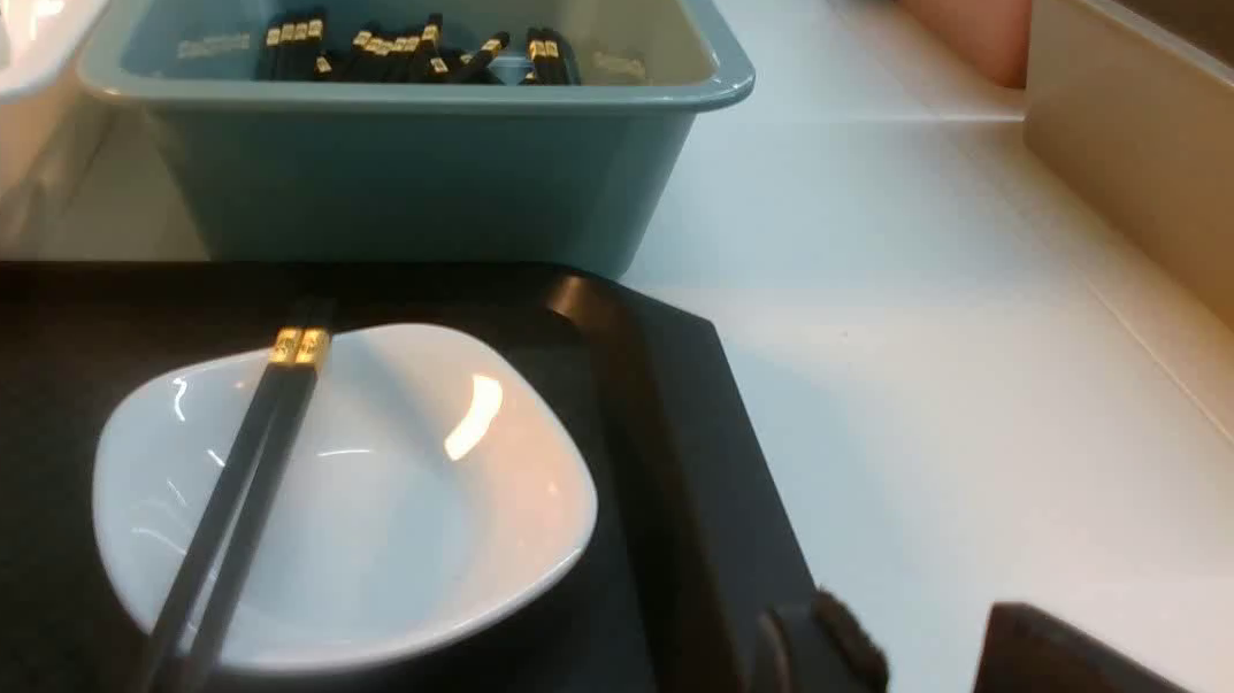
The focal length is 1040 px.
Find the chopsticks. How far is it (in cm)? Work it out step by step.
Location: (246, 482)
Opposite edges: (190, 545), (249, 568)
Size in pixels = sqrt((249 - 190)**2 + (568 - 545)**2) = 63 px
Physical size ~ 1.6 cm
Depth = focal length * physical size / size in pixels = 1040 * 1.6 / 63 = 26.4 cm
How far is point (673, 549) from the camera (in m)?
0.28
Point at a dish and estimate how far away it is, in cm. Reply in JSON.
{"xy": [428, 516], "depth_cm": 31.0}
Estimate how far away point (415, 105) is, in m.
0.34
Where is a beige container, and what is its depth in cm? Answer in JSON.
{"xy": [1142, 115], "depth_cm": 43.8}
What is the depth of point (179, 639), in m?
0.24
